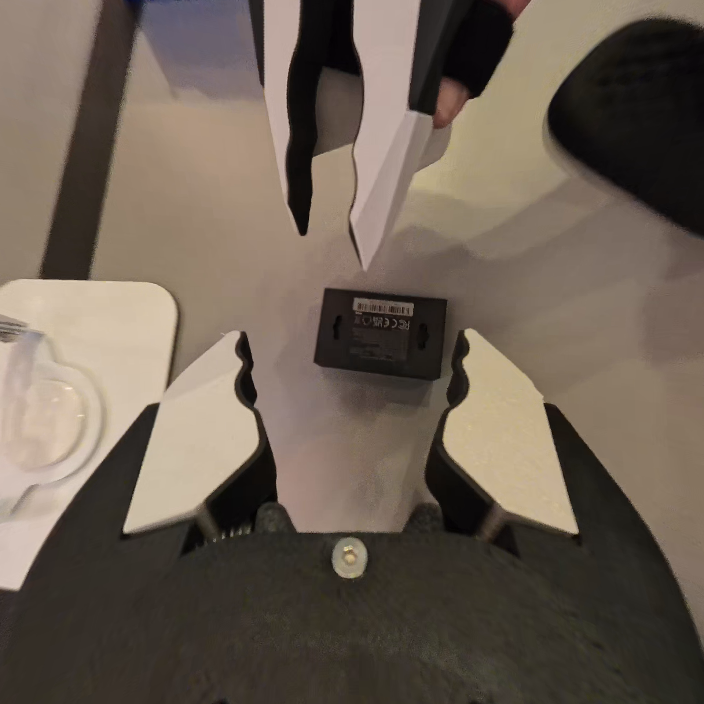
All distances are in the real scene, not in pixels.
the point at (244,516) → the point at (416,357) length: 5.6 inches
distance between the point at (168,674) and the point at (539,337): 9.3 inches
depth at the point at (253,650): 1.6 inches
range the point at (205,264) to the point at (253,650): 9.9 inches
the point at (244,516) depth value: 2.8 inches
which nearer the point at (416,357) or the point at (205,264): the point at (416,357)
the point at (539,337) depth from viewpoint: 8.2 inches
